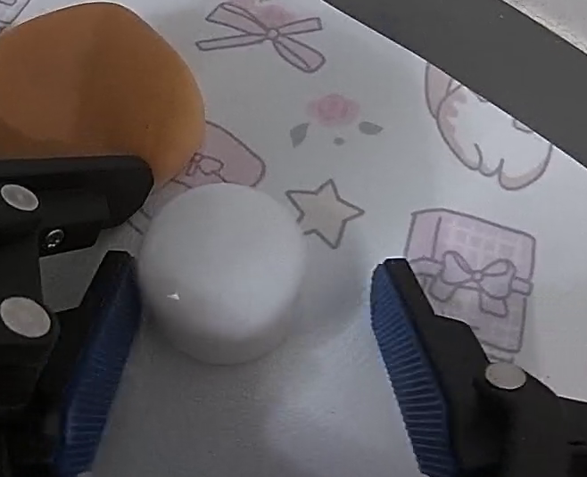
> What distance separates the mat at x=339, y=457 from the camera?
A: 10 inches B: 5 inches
B
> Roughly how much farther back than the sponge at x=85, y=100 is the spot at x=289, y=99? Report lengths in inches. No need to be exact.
1 inch
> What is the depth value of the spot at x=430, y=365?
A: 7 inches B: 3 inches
B
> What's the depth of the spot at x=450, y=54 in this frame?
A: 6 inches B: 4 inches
A
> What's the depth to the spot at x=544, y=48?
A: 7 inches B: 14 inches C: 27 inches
A
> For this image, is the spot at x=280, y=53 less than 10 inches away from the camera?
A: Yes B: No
A
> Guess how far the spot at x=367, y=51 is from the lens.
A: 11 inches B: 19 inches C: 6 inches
C
